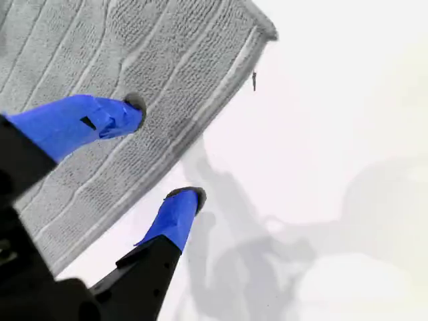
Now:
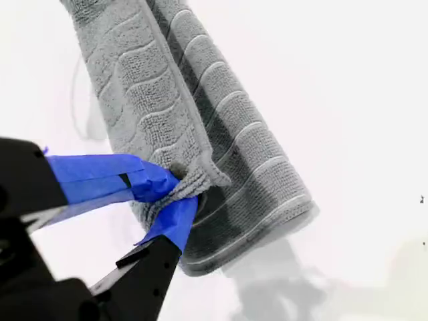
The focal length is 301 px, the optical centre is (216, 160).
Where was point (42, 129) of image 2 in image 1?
out of view
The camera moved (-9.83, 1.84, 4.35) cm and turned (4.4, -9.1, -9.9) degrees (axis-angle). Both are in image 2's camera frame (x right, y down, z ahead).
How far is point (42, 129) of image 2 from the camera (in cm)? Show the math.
Same point in image 1: out of view, so can't triangulate
Estimated depth ≈ 36.4 cm
